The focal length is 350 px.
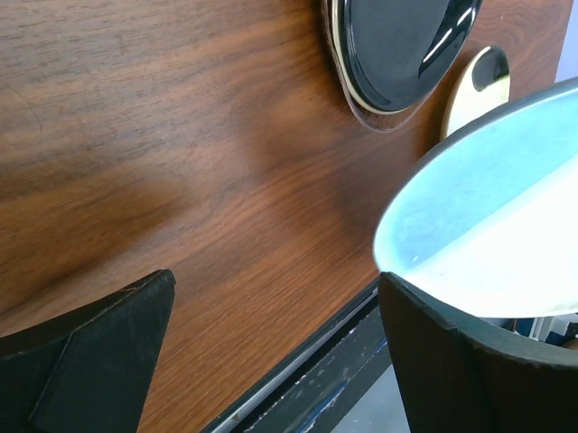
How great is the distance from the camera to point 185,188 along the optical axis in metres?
0.180

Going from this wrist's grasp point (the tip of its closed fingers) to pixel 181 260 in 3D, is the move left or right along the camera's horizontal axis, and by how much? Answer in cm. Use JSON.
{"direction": "left", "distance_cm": 5.4}

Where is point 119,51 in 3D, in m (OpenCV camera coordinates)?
(-0.071, -0.068, 0.142)

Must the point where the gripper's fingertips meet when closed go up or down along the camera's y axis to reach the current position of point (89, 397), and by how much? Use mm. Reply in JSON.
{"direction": "down", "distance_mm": 19}

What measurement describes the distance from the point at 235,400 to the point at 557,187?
24.9 cm

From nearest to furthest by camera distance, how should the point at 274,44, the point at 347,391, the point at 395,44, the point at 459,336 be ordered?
1. the point at 459,336
2. the point at 274,44
3. the point at 395,44
4. the point at 347,391

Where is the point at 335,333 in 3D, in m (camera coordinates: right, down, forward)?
(0.039, 0.109, 0.337)

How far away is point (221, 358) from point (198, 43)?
0.189m

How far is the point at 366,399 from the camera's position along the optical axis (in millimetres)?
414

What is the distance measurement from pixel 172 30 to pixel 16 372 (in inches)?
5.62

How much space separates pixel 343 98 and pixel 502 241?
0.138 metres

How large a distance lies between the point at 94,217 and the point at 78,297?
38 millimetres

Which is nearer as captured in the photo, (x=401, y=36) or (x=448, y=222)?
(x=448, y=222)

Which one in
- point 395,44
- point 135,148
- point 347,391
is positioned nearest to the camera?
point 135,148

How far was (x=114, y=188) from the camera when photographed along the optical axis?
15.6cm

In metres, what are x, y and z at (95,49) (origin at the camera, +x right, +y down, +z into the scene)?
(-0.078, -0.066, 0.136)

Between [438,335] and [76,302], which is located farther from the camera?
[76,302]

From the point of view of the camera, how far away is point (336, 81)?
0.761 feet

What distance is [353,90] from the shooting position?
0.702ft

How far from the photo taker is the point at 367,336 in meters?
0.372

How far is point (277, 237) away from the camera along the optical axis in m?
0.237

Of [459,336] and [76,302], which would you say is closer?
[459,336]

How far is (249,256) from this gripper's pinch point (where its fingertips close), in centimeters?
7.9

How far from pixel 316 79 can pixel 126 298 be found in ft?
0.562

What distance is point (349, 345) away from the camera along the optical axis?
1.147 feet

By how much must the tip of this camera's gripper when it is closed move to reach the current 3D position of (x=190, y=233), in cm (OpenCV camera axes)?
(-4.8, -1.7, 4.1)

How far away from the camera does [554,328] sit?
132.7cm
